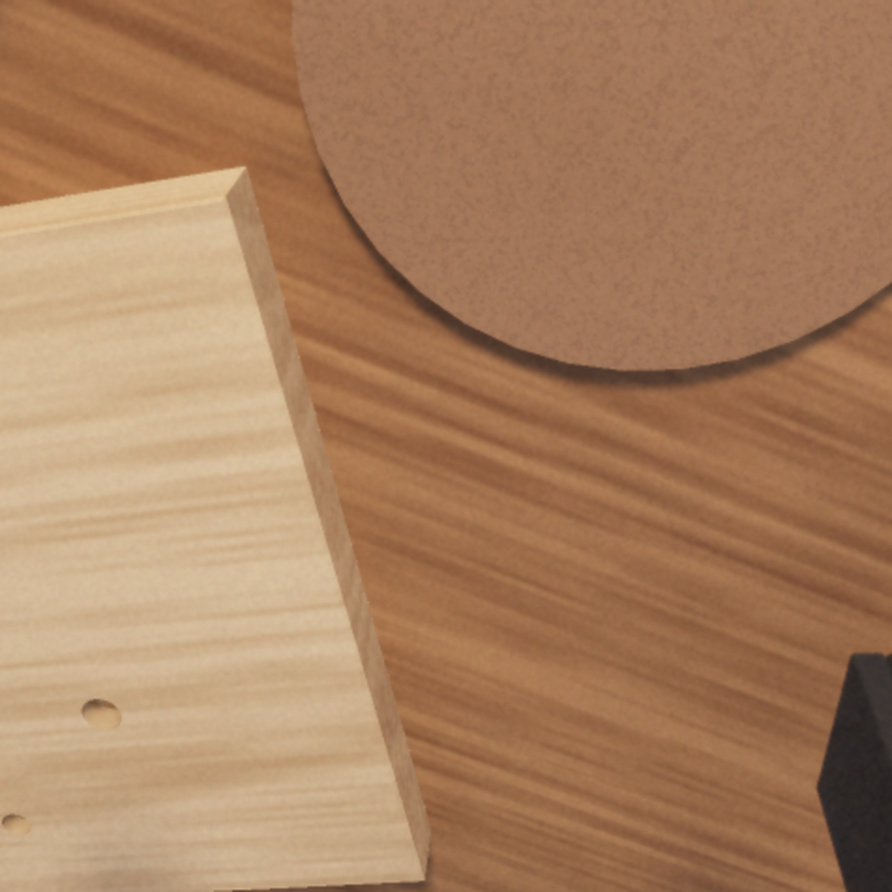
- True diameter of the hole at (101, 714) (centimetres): 0.7
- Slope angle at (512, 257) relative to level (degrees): 0
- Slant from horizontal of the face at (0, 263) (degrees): 0
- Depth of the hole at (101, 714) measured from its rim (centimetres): 0.5
